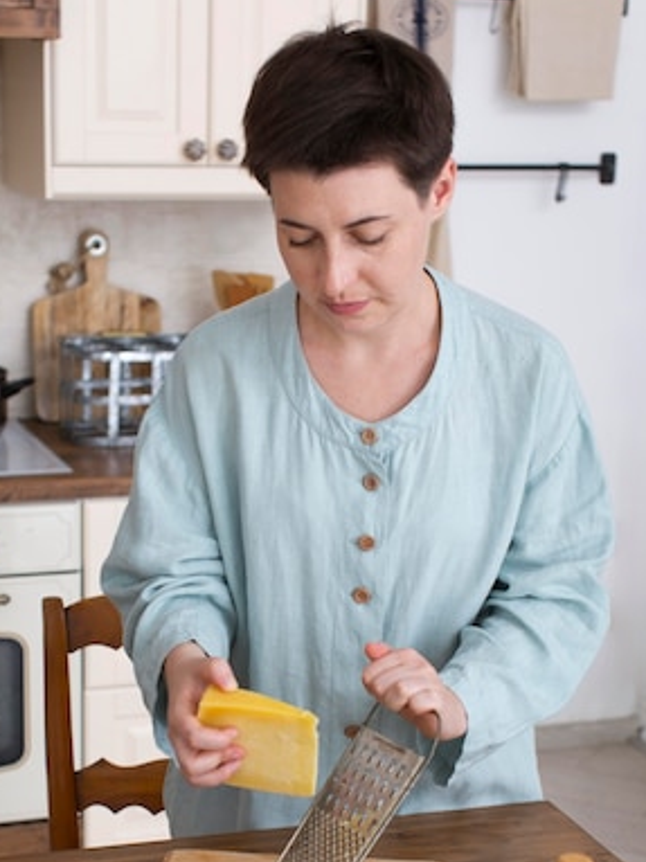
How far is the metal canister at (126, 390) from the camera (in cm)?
392.0
